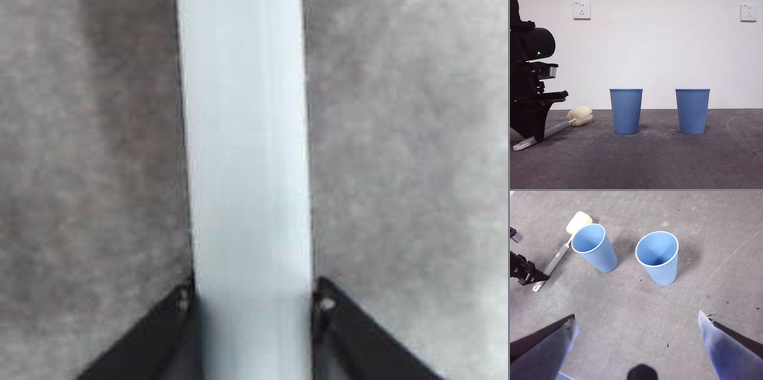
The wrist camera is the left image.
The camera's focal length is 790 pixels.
[INFO] the spot at (1, 93) camera distance (m): 0.129
[INFO] camera-to-spot at (411, 306) distance (m): 0.139
[INFO] the grey handle at (246, 75) camera range (m): 0.112
[INFO] the spot at (393, 174) observed depth (m): 0.136
[INFO] dist the grey handle at (246, 75) to the spot at (411, 306) (m): 0.054
